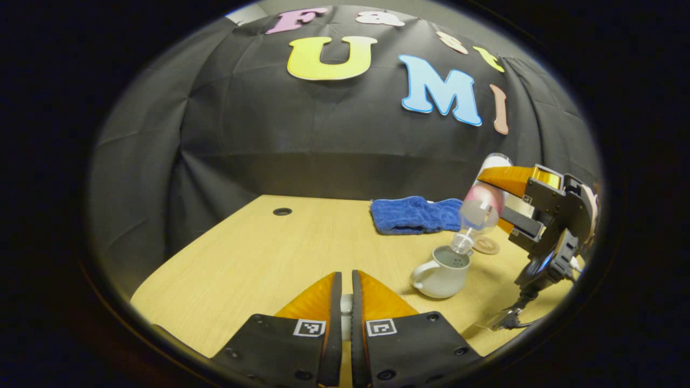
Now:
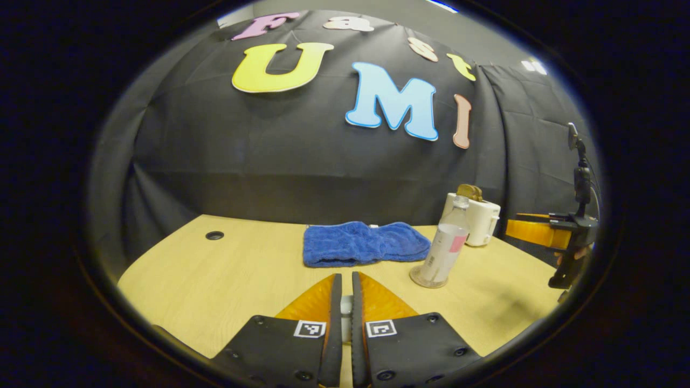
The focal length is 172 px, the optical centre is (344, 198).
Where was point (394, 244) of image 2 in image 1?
[452, 216]
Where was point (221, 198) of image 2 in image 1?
[286, 177]
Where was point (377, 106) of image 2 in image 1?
[427, 94]
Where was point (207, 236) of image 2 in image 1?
[274, 212]
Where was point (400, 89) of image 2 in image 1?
[444, 79]
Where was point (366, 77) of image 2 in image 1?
[413, 68]
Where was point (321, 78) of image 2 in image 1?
[372, 68]
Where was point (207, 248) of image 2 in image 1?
[277, 223]
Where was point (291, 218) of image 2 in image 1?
[353, 195]
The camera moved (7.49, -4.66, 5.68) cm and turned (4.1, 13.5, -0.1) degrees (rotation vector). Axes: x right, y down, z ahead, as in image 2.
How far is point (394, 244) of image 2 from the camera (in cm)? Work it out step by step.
In image 1: (452, 216)
Lens distortion: too large to triangulate
Depth by eye ~ 45.0 cm
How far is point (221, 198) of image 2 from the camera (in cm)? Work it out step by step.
In image 1: (286, 177)
Lens distortion: too large to triangulate
Depth by eye ~ 48.7 cm
